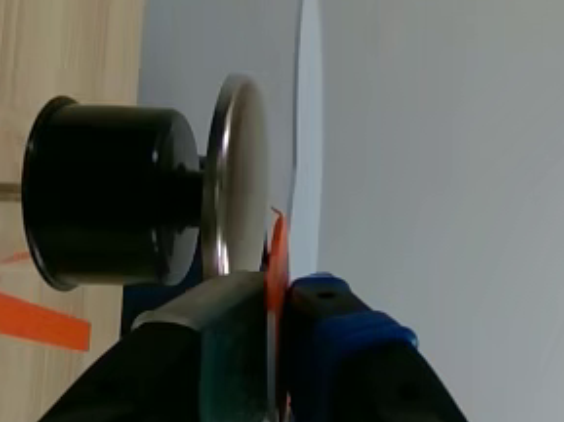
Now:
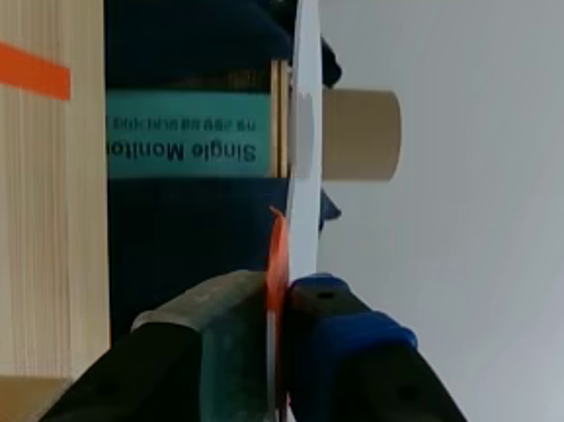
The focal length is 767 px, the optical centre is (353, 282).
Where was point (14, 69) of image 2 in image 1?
[42, 328]
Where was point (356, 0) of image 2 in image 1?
[348, 250]
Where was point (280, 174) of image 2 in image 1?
hidden
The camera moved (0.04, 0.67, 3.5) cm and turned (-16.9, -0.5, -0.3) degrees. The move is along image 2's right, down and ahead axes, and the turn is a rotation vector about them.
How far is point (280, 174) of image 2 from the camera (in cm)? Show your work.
Same point in image 1: hidden, so can't triangulate
Depth ≈ 61.4 cm
